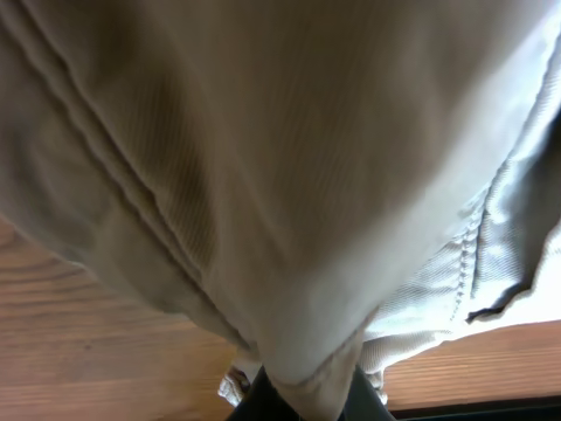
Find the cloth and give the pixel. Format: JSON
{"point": [290, 176]}
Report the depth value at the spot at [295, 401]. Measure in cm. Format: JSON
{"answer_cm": 6}
